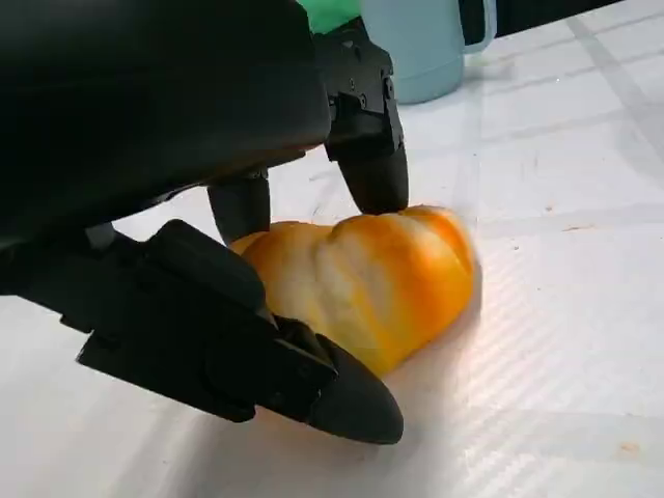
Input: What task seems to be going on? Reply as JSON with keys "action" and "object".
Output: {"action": "grasping", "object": "bread roll"}
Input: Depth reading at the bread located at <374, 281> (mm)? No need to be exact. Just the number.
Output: 131
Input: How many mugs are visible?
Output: Just one
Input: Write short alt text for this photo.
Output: A black robotic hand closes around a golden-orange bread roll on a white surface, with a pale blue mug behind.
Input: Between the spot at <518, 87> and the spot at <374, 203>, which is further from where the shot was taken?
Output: spot at <518, 87>
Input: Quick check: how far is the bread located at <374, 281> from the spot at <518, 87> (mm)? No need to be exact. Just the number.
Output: 257
